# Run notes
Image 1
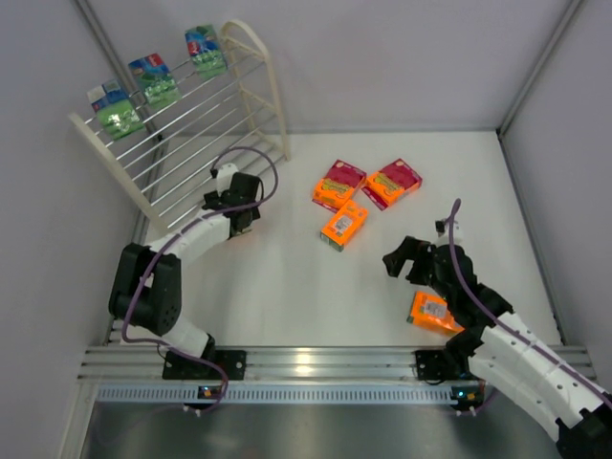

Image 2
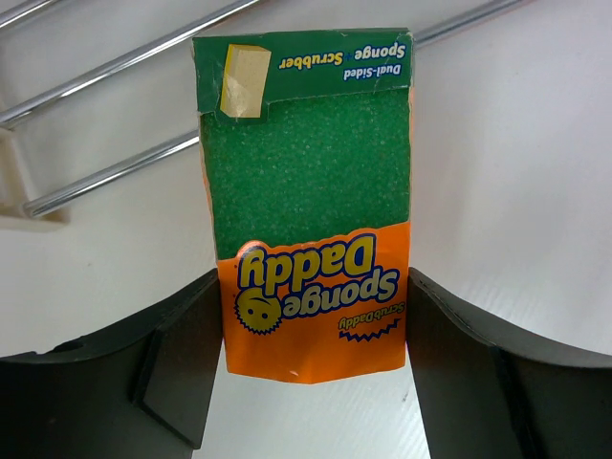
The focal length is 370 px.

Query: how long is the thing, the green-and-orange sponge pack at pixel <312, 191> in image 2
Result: 11.9 cm
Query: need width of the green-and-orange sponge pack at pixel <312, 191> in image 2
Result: 6.7 cm
